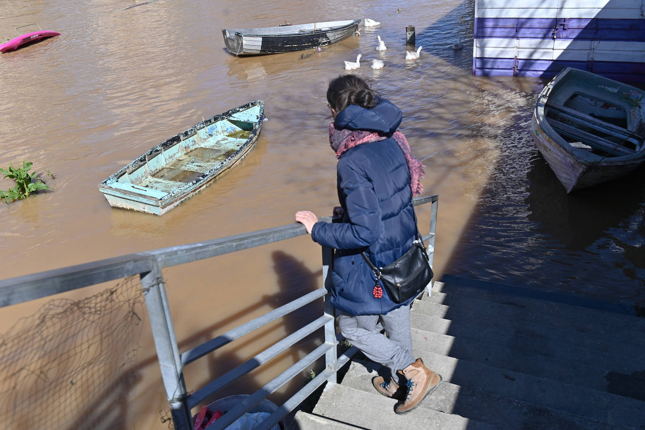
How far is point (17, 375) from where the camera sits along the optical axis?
207 centimetres

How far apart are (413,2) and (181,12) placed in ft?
36.9

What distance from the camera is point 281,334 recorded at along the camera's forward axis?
567 centimetres

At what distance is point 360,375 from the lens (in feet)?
10.4

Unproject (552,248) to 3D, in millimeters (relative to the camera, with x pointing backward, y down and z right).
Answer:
(-6797, 453, 3088)

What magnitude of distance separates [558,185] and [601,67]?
19.8ft

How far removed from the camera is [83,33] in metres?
23.1

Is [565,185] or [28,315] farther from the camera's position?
[565,185]

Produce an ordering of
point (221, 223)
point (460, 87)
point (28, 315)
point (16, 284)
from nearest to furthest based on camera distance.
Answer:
1. point (16, 284)
2. point (28, 315)
3. point (221, 223)
4. point (460, 87)

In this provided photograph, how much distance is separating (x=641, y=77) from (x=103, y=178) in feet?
40.9

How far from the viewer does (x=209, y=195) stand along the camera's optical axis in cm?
932

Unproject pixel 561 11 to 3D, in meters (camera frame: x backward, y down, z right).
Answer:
(-12.30, -4.92, 5.80)

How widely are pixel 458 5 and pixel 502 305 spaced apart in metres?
20.7

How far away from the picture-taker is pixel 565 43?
1266cm

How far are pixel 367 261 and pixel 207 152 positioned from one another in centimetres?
872

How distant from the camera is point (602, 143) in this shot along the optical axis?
8062mm

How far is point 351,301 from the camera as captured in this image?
101 inches

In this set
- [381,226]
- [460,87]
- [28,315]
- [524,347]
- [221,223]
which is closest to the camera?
[28,315]

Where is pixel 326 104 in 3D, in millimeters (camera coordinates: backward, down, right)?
(-12828, -2793, 89)

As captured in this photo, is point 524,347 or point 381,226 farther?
point 524,347

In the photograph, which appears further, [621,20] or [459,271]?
[621,20]

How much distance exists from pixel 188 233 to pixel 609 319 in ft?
20.4

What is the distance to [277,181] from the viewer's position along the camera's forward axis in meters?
9.65
